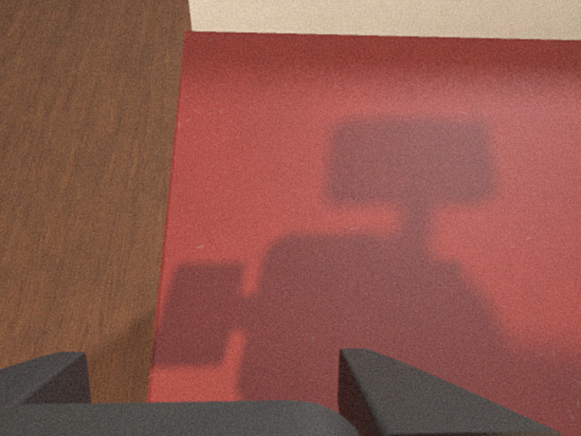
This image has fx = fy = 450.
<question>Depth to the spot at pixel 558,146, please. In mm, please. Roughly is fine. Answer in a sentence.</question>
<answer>The distance from the camera to the spot at pixel 558,146 is 274 mm.</answer>
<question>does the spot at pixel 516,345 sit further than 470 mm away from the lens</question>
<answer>nope</answer>
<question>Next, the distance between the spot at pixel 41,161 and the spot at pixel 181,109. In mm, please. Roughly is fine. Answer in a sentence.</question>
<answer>The spot at pixel 41,161 and the spot at pixel 181,109 sit about 891 mm from each other.</answer>
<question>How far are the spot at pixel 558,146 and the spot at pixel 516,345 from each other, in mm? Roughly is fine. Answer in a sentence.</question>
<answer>Between the spot at pixel 558,146 and the spot at pixel 516,345, the distance is 141 mm.</answer>
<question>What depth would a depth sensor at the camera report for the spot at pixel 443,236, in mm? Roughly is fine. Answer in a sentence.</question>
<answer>In camera coordinates, the spot at pixel 443,236 has a depth of 229 mm.</answer>
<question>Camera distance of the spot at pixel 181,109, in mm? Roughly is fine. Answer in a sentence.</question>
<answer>From the viewpoint of this photo, the spot at pixel 181,109 is 268 mm away.</answer>
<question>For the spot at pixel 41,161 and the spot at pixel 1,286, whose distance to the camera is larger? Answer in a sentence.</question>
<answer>Between the spot at pixel 41,161 and the spot at pixel 1,286, the one lying at greater depth is the spot at pixel 41,161.</answer>
